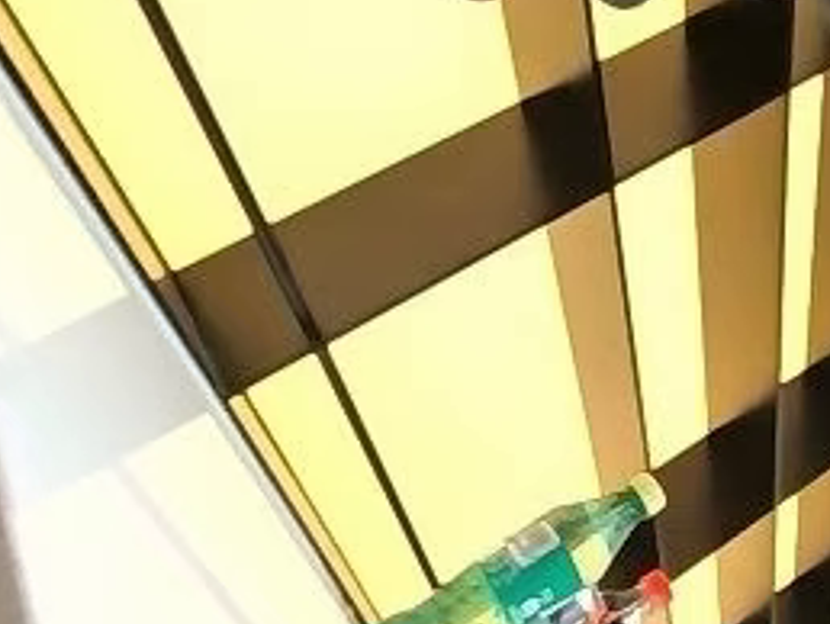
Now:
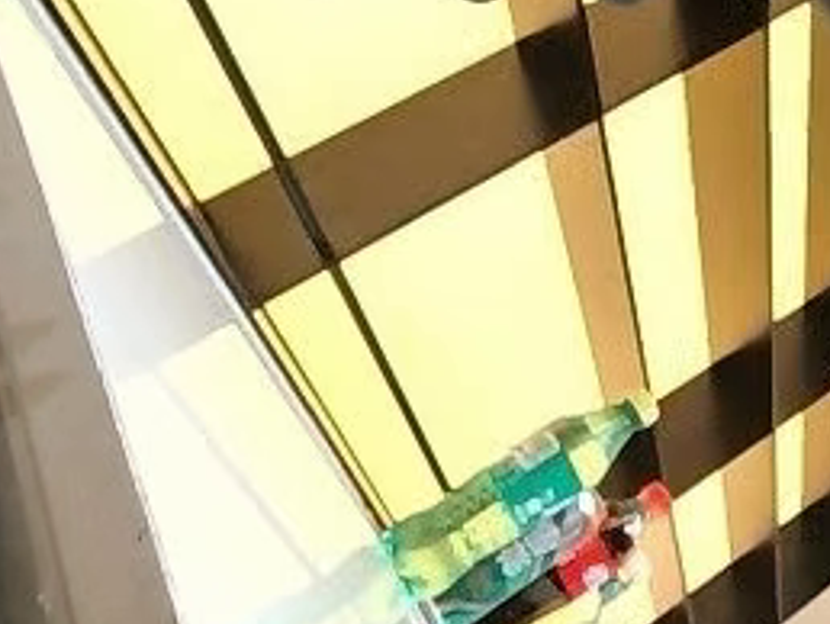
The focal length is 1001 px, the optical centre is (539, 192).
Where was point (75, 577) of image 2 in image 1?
out of view
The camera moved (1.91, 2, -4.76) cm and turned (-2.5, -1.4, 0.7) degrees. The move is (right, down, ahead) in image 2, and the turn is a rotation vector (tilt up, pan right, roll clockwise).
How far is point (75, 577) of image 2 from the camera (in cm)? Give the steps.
In image 1: out of view, so can't triangulate
Depth ≈ 14.8 cm
